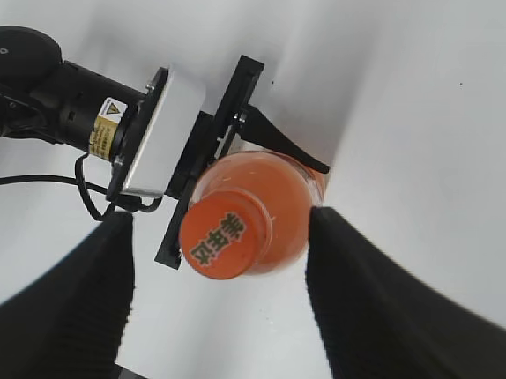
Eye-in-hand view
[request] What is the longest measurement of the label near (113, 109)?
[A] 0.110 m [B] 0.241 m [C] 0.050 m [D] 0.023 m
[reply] C
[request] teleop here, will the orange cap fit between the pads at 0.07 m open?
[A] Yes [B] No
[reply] A
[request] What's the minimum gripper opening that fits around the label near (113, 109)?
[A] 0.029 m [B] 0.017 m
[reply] B
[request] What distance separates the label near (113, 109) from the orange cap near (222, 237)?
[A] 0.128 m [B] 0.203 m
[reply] B
